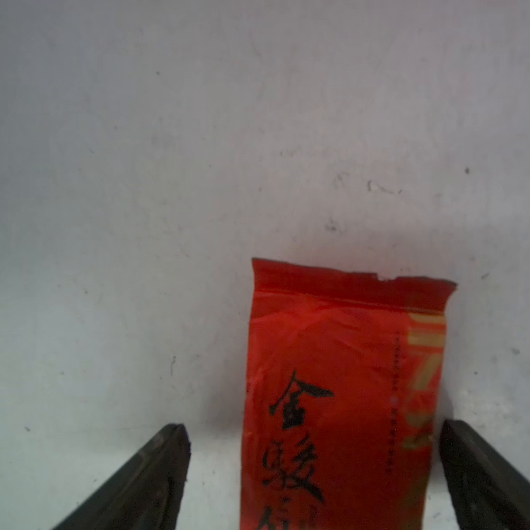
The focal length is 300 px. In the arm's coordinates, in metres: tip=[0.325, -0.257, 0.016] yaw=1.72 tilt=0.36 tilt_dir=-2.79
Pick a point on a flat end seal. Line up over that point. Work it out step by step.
Flat end seal: at (349, 283)
Where the gripper would land: (303, 433)
Error right in the picture: about 0.014 m
Error up in the picture: about 0.046 m
Picture right, in the arm's axes = (cos(yaw), sin(yaw)) = (cos(1.72), sin(1.72)) = (-0.149, 0.989)
Picture up, in the arm's axes = (-sin(yaw), cos(yaw)) = (-0.989, -0.149)
Move = error right * picture right + error up * picture up = 0.014 * (-0.149, 0.989) + 0.046 * (-0.989, -0.149) = (-0.048, 0.007) m
Target = tip + move = (0.325, -0.257) + (-0.048, 0.007) = (0.277, -0.250) m
Length of the move = sqrt((-0.048)^2 + 0.007^2) = 0.049 m
Lined up to begin with (within 0.02 m)? 0.049 >= 0.02, so no
